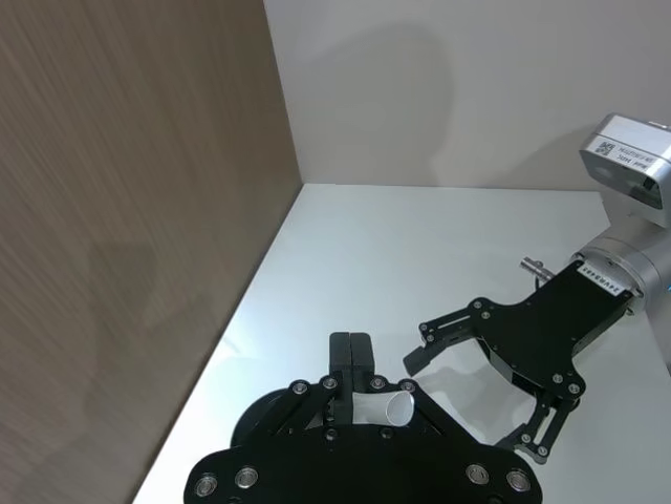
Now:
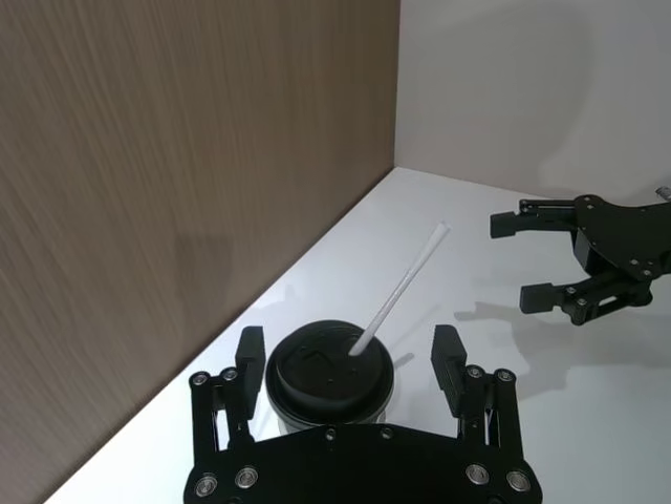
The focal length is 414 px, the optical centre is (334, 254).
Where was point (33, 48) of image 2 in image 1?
out of view
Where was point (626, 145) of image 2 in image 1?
[496, 134]
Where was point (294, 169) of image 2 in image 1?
[210, 231]
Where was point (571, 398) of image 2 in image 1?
[494, 377]
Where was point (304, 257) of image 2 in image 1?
[241, 303]
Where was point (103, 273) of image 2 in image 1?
[57, 408]
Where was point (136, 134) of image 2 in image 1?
[54, 274]
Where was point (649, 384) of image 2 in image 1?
hidden
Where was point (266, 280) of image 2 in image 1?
[212, 338]
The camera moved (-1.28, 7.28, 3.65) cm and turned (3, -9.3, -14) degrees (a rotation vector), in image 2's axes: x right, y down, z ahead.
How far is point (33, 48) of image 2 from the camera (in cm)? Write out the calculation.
Same point in image 1: out of view, so can't triangulate
Depth by eye ≈ 22.5 cm
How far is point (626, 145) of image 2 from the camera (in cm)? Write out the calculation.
Same point in image 1: (496, 134)
Lens distortion: small
With the camera's turn undone = (496, 134) rotated by (-3, 9.3, 14) degrees = (601, 202)
Parallax in y = 202 - 145 = 57 px
Pixels from centre = 202 - 254 = -52 px
Depth = (focal length · move down - pixels from centre · move ahead) / parallax = (414 · 7.28 - (-52) · 3.65) / 57 = (3013.92 - (-189.8)) / 57 = 3203.72 / 57 = 56.2 cm
